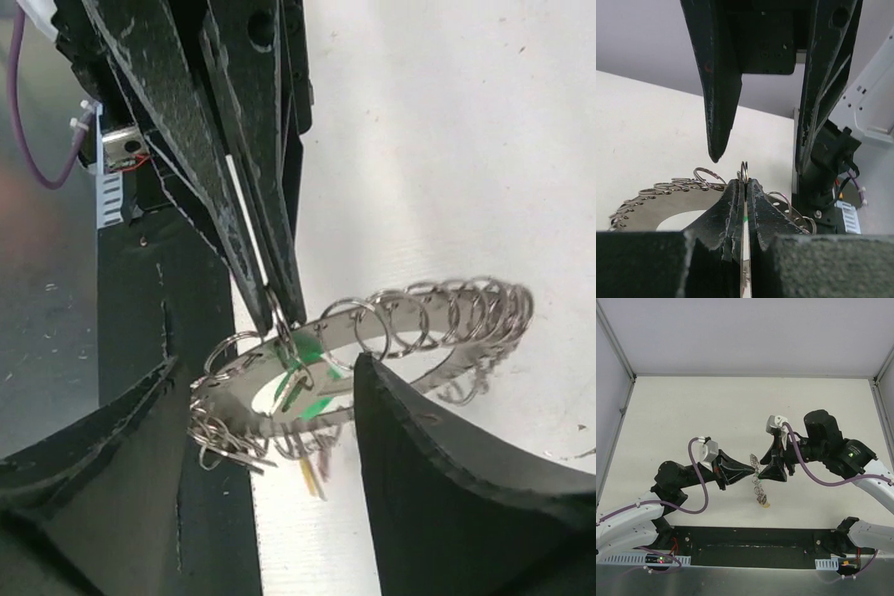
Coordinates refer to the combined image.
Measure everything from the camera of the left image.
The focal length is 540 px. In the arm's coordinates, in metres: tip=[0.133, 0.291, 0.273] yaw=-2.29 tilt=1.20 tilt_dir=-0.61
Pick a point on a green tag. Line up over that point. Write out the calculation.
Green tag: pixel (310, 340)
Spot straight below the gripper: (294, 381)
Error right in the image ≈ 0.008 m
Error up in the image ≈ 0.011 m
Image right, in the arm's axes = (cos(yaw), sin(yaw)) = (cos(-2.29), sin(-2.29)) = (-0.659, -0.752)
Image up, in the arm's axes = (-sin(yaw), cos(yaw)) = (0.752, -0.659)
Move = error right * image right + error up * image up = 0.008 * (-0.659, -0.752) + 0.011 * (0.752, -0.659) = (0.003, -0.013) m
Target = tip + move = (0.133, 0.291) + (0.003, -0.013) = (0.136, 0.278) m
Distance to move = sqrt(0.003^2 + (-0.013)^2) = 0.013 m
Lined up to begin with (within 0.02 m)? 0.013 < 0.02, so yes
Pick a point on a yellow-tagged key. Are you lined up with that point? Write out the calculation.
Yellow-tagged key: pixel (313, 475)
Spot straight below the gripper: (294, 381)
Error right in the image ≈ -0.044 m (measured parallel to the ground, though from here the point appears right of the landing spot)
Error up in the image ≈ -0.030 m
Image right, in the arm's axes = (cos(yaw), sin(yaw)) = (cos(-2.29), sin(-2.29)) = (-0.659, -0.752)
Image up, in the arm's axes = (-sin(yaw), cos(yaw)) = (0.752, -0.659)
Move = error right * image right + error up * image up = -0.044 * (-0.659, -0.752) + (-0.030) * (0.752, -0.659) = (0.006, 0.053) m
Target = tip + move = (0.133, 0.291) + (0.006, 0.053) = (0.139, 0.344) m
Distance to move = sqrt(0.006^2 + 0.053^2) = 0.053 m
Lined up (within 0.02 m)? 0.053 >= 0.02, so no
